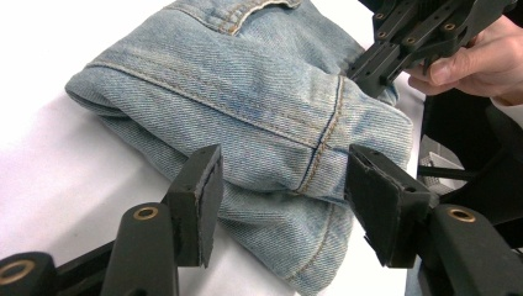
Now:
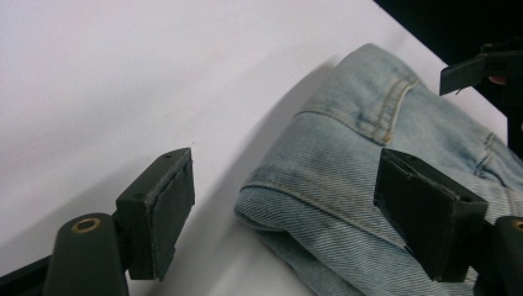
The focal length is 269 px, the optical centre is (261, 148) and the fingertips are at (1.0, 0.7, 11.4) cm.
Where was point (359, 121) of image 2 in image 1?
[210, 16]
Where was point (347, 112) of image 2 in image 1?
[199, 8]
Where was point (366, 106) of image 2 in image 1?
[221, 4]
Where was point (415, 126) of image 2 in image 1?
[275, 33]
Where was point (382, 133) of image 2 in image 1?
[229, 25]
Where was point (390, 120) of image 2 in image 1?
[241, 15]
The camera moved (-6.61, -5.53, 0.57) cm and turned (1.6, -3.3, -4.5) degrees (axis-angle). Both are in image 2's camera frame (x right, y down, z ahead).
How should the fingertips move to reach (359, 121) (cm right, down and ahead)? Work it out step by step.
Same point in image 1: (210, 16)
Lens distortion: small
Without the rotation = (210, 16) rotated by (-1.6, 3.3, 4.5) degrees = (236, 23)
Disparity in x = 236 - 359 = -123 px
Pixels from centre = 236 - 261 = -25 px
Depth = (focal length · move right - pixels from centre · move ahead) / disparity = (269 · (-6.61) - (-25) · 0.57) / (-123) = (-1778.09 - (-14.25)) / (-123) = -1763.84 / (-123) = 14.3 cm
Right of the camera = (x - centre x) · depth / focal length = (359 - 261) · 14.3 / 269 = 5.2 cm
Down from the camera = (y - centre y) · depth / focal length = (121 - 148) · 14.3 / 269 = -1.4 cm
From the fingertips = (right, down, depth) - fingertips = (5.2, -1.4, 14.3) - (1.0, 0.7, 11.4) = (4.2, -2.1, 2.9) cm
Would the fingertips close on that exact spot? no
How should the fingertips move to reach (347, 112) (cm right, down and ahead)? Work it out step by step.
Same point in image 1: (199, 8)
Lens distortion: small
Without the rotation = (199, 8) rotated by (-1.6, 3.3, 4.5) degrees = (226, 15)
Disparity in x = 226 - 347 = -121 px
Pixels from centre = 226 - 261 = -35 px
Depth = (focal length · move right - pixels from centre · move ahead) / disparity = (269 · (-6.61) - (-35) · 0.57) / (-121) = (-1778.09 - (-19.95)) / (-121) = -1758.14 / (-121) = 14.5 cm
Right of the camera = (x - centre x) · depth / focal length = (347 - 261) · 14.5 / 269 = 4.6 cm
Down from the camera = (y - centre y) · depth / focal length = (112 - 148) · 14.5 / 269 = -1.9 cm
From the fingertips = (right, down, depth) - fingertips = (4.6, -1.9, 14.5) - (1.0, 0.7, 11.4) = (3.6, -2.6, 3.1) cm
Would the fingertips close on that exact spot? no
